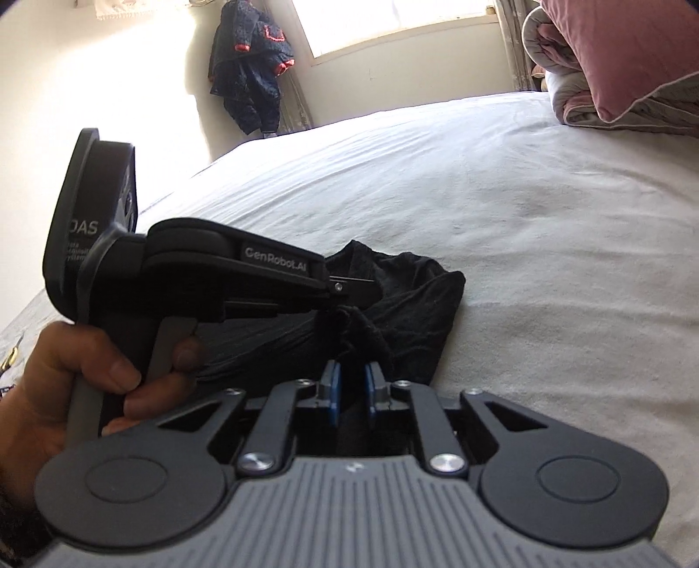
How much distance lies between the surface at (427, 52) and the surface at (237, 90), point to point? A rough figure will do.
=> About 54 in
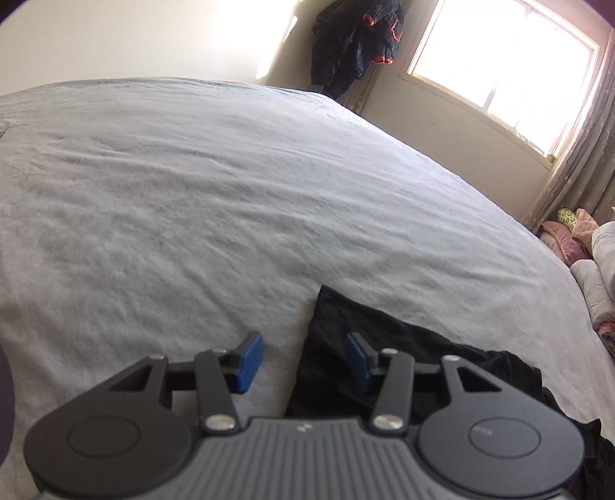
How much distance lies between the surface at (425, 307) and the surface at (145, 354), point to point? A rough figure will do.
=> About 9 in
